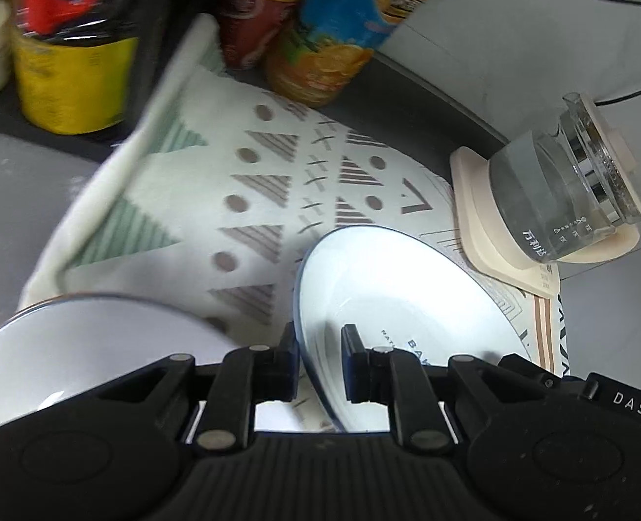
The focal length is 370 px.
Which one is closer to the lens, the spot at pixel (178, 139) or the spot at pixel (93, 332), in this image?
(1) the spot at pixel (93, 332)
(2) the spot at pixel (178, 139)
1
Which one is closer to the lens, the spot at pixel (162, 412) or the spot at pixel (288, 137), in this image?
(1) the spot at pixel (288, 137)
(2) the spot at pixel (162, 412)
2
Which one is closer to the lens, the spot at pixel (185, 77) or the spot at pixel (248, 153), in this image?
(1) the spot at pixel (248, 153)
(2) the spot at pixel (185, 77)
2
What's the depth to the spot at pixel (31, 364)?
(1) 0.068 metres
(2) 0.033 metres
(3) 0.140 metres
3
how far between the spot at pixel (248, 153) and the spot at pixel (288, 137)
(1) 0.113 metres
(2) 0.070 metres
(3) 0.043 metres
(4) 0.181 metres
3
